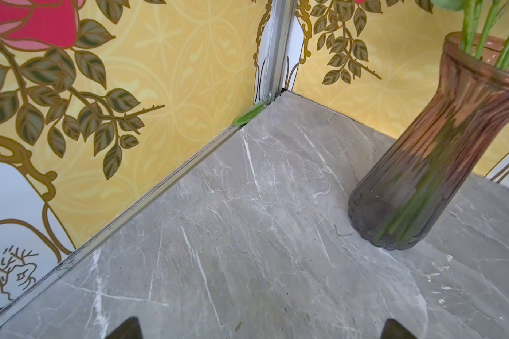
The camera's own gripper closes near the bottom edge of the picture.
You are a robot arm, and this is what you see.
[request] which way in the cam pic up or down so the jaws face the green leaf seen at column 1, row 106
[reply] Up.
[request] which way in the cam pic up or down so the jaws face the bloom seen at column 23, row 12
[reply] Up.
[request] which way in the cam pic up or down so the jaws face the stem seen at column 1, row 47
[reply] Up.
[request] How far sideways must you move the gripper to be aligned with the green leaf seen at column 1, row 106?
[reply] 20.6 centimeters to the left.
